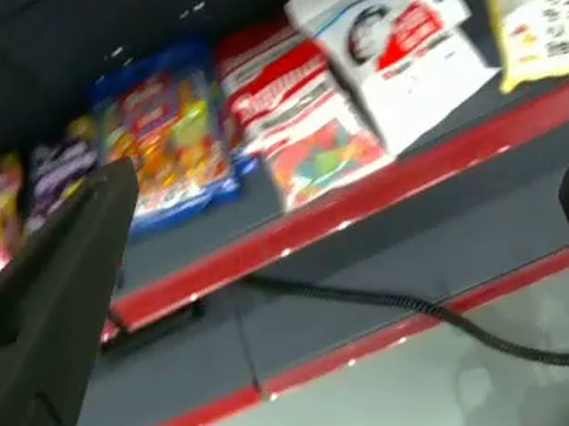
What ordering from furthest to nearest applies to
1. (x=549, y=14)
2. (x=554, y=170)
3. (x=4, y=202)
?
(x=554, y=170), (x=4, y=202), (x=549, y=14)

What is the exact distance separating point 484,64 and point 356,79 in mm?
133

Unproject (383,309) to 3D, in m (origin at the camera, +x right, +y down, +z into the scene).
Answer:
(0.165, 0.162, 0.924)

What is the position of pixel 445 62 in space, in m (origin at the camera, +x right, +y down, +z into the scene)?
(0.167, -0.155, 0.569)

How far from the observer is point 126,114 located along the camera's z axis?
681 mm

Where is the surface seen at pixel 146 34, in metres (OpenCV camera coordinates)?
(-0.172, -0.223, 0.702)

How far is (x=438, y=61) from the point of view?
570mm

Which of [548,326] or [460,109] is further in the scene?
[548,326]

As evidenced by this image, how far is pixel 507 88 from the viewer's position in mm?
552

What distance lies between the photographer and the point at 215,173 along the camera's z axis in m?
0.612

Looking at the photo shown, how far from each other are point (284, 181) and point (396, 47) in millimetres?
185

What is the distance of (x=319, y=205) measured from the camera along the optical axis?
0.588 meters

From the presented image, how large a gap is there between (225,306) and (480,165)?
516 mm

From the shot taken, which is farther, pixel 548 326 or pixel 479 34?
pixel 548 326

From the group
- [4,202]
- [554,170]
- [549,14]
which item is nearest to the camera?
[549,14]

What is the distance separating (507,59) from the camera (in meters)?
0.556

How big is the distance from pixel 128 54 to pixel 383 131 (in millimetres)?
352

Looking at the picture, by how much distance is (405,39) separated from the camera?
580 millimetres

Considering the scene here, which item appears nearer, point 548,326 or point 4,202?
point 4,202

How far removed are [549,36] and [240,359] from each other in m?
0.702

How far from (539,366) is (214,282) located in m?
0.594

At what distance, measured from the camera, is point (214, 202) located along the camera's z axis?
2.044 feet

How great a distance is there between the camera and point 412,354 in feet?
3.183
